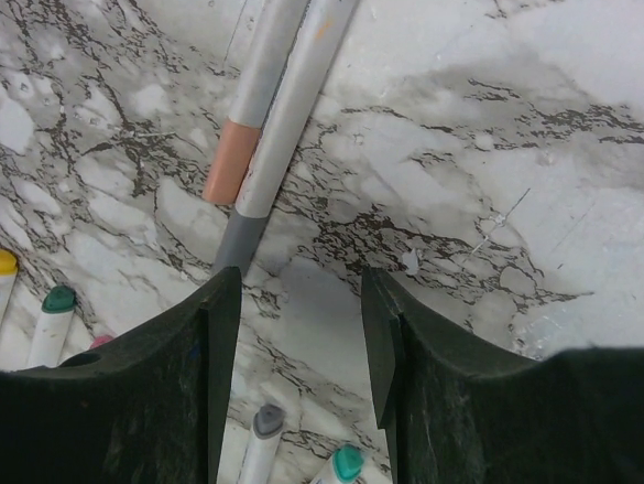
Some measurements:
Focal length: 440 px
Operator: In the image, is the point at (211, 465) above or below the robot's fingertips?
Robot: In the image, the point at (211, 465) is below the robot's fingertips.
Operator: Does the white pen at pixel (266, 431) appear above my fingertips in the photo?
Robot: No.
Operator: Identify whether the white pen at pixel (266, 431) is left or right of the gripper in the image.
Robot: The answer is left.
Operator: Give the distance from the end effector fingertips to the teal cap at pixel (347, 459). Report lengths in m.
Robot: About 0.083 m.
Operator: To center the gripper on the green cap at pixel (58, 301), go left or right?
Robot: left
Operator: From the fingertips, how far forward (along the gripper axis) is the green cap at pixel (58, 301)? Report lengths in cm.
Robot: 1.3 cm.
